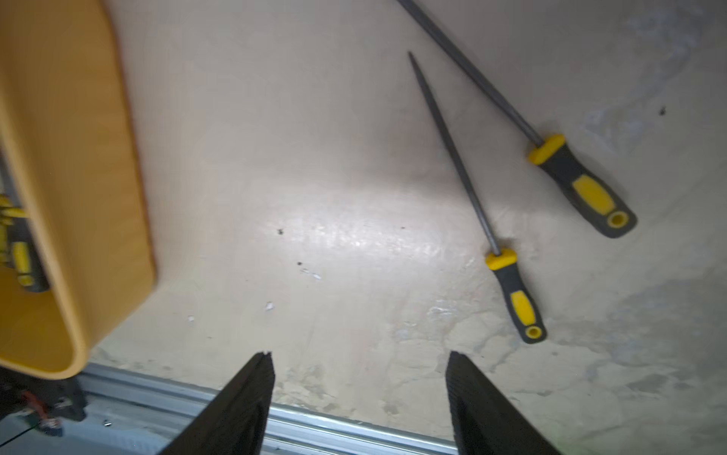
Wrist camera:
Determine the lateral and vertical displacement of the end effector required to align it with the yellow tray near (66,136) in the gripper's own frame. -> 15.2 cm to the left, 6.8 cm up.
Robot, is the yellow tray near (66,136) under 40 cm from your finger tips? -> Yes.
